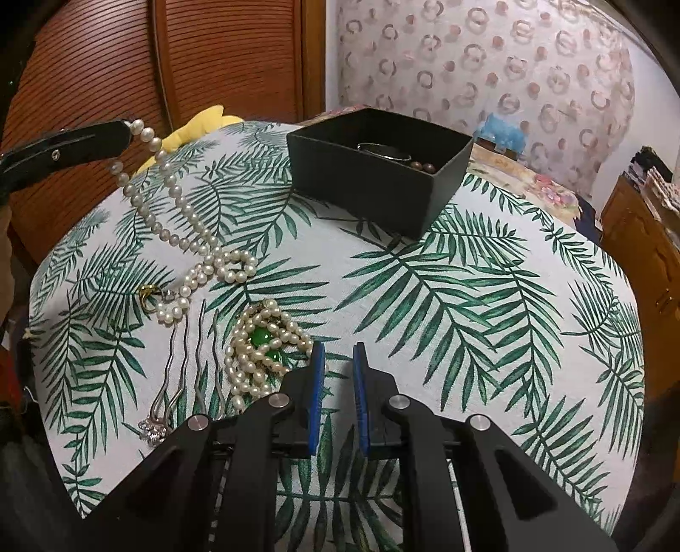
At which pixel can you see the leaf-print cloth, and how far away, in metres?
[468, 297], 0.158 metres

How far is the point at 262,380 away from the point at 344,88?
244.6 centimetres

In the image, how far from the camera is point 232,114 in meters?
0.858

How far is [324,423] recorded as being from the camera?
0.374 ft

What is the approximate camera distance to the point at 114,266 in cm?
17.9

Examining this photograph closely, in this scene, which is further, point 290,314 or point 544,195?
point 544,195

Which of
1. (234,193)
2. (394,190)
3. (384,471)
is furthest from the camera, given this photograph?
(234,193)

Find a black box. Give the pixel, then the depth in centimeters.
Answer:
(374, 178), 17.0 centimeters

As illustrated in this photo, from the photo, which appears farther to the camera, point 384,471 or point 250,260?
point 250,260

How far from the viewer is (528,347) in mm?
133

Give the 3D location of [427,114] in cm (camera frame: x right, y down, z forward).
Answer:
(68.5, -132.7, 162.0)

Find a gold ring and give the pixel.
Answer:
(147, 292)

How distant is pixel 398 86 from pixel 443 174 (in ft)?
6.831

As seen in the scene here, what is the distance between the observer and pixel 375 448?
6.2 centimetres

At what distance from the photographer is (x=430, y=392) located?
0.121 m

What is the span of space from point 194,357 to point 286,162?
0.233 metres

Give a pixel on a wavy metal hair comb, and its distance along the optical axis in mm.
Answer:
(154, 427), 104 mm

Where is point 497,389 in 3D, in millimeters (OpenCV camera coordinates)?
(89, 58, 119)

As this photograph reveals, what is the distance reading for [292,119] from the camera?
1.155 meters

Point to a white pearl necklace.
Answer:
(182, 203)

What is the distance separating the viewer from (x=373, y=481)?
0.313 feet

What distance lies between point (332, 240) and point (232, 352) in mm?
105
